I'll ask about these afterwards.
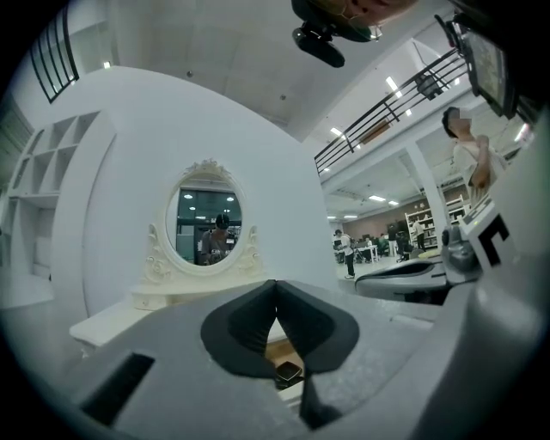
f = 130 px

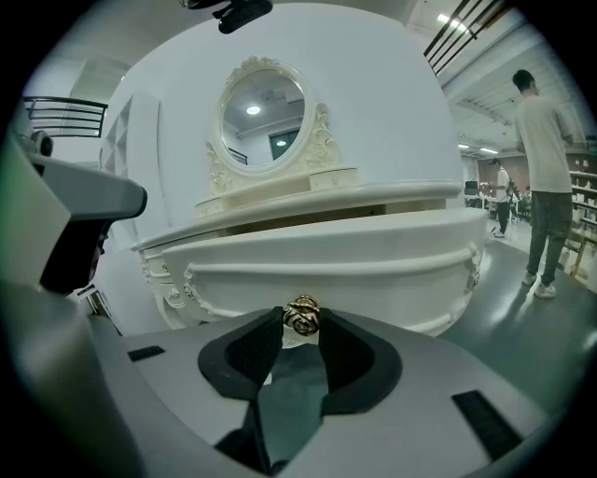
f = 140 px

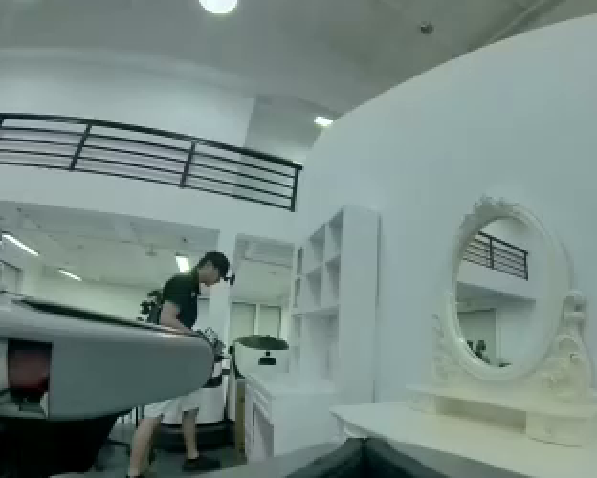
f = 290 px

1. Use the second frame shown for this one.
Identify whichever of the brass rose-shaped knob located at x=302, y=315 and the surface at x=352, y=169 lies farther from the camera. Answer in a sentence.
The surface at x=352, y=169 is the farther one.
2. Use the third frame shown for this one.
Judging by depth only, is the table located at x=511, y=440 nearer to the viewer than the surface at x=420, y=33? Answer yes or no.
yes
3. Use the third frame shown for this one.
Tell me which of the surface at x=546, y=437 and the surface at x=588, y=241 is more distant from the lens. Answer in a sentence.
The surface at x=588, y=241 is further.
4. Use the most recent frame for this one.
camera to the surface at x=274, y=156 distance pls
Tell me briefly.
Around 15.0 feet.
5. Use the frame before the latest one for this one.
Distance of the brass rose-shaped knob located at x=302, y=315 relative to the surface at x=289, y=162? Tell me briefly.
Around 2.0 feet, point to point.
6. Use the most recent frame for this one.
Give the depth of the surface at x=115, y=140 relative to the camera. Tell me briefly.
Roughly 13.0 feet from the viewpoint.
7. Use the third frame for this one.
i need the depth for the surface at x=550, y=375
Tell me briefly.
1.9 feet or so.
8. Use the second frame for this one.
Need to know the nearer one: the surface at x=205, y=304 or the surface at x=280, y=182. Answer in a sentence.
The surface at x=205, y=304 is the nearer one.
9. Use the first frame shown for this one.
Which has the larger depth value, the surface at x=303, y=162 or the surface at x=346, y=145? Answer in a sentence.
It would be the surface at x=346, y=145.
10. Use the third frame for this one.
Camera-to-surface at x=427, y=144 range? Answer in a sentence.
The depth is 5.0 feet.
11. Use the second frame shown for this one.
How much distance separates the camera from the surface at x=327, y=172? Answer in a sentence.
The camera is 1.5 feet from the surface at x=327, y=172.
